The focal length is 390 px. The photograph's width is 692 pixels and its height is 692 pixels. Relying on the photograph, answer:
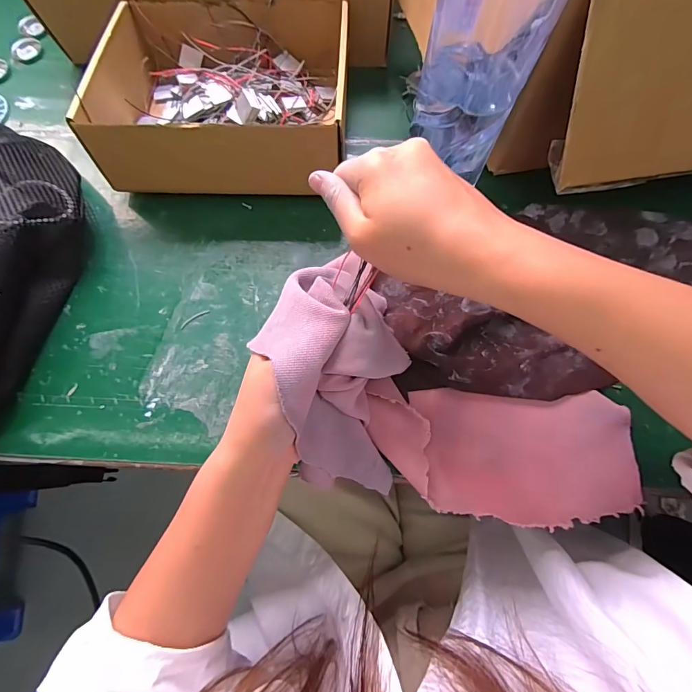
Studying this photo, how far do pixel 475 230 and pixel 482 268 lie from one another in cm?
1.9

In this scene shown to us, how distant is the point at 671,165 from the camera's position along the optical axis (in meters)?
0.271

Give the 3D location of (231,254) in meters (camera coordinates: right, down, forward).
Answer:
(-0.101, -0.081, 0.339)

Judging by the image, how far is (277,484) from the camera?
0.250 metres

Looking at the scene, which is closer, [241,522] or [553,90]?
[241,522]

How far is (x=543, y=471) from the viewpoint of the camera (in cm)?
28.5

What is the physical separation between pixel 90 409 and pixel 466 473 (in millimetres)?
291

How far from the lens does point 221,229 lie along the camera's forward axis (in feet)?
1.133

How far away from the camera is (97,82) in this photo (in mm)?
311

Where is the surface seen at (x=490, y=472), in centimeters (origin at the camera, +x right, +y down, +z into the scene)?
(10.5, 9.1, 28.7)

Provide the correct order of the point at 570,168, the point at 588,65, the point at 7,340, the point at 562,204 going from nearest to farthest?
the point at 588,65, the point at 570,168, the point at 7,340, the point at 562,204

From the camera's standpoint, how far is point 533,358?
30.2 centimetres

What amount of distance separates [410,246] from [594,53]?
171 millimetres

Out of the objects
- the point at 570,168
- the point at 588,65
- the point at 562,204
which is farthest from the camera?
the point at 562,204

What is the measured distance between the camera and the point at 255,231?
1.126 ft

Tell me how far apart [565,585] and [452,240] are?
0.228 metres

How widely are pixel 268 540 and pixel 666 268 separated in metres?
0.445

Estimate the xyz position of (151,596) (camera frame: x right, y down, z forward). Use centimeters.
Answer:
(-12.0, 15.4, 24.3)

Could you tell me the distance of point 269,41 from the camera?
0.373 metres

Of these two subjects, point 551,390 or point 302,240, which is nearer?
point 551,390

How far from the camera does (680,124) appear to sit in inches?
10.21

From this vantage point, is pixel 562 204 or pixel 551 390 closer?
pixel 551 390

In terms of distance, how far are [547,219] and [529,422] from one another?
180mm
